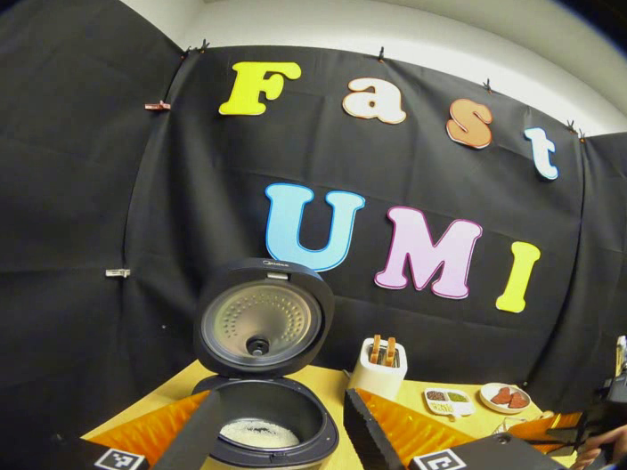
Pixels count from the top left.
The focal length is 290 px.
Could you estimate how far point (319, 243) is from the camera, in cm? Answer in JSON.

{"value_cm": 94.8}

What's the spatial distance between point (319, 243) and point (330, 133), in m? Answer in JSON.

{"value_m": 0.447}

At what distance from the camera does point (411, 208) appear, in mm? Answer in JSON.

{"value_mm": 931}

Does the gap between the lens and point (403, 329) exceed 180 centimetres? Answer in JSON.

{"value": false}

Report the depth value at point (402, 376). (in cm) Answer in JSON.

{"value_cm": 59.7}

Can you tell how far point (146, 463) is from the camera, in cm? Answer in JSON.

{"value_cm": 5.2}

